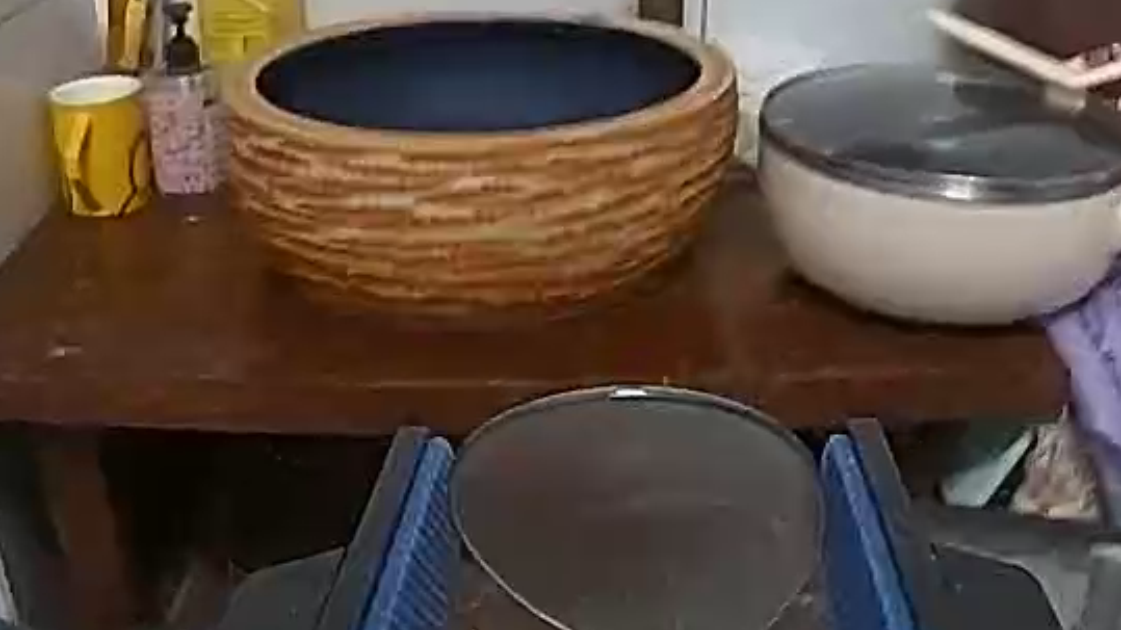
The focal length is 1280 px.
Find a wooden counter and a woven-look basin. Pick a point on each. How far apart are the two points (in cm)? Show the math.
Wooden counter: at (150, 310), depth ~ 87.0 cm
Woven-look basin: at (481, 163), depth ~ 78.1 cm
Gap in the image plane ~ 27.9 cm
Depth gap = 87.0 - 78.1 = 8.9 cm
Distance = sqrt(gap in the image plane**2 + depth gap**2) = sqrt(27.9**2 + 8.9**2) = 29.3 cm
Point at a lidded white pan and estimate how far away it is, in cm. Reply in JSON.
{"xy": [945, 194], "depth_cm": 79.3}
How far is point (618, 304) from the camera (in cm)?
89.9
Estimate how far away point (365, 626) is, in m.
0.090
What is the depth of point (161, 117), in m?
1.046
